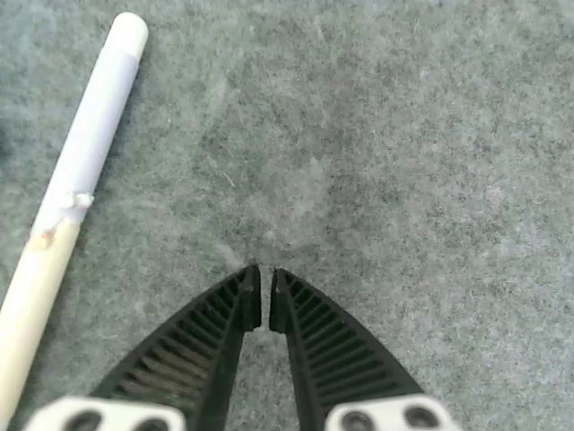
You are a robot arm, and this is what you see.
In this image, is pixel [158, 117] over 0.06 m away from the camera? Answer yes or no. yes
